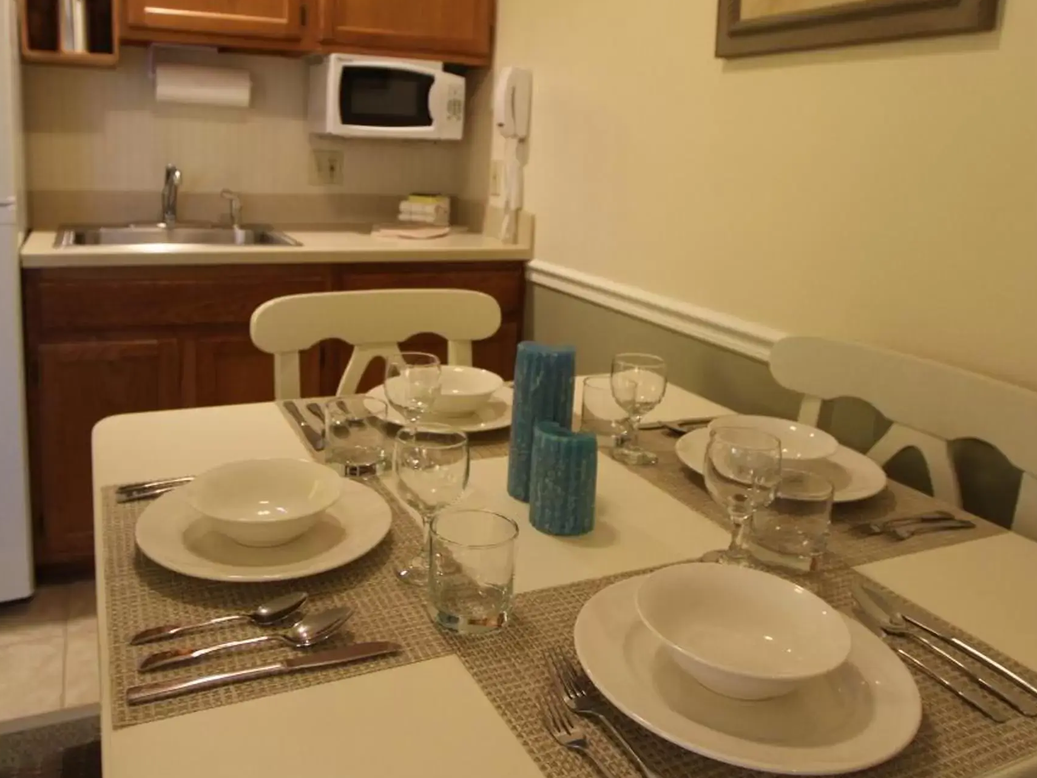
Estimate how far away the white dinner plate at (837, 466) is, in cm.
111.5
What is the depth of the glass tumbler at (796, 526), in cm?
87.8
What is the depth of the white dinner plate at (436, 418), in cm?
128.4
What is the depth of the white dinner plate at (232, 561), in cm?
85.4
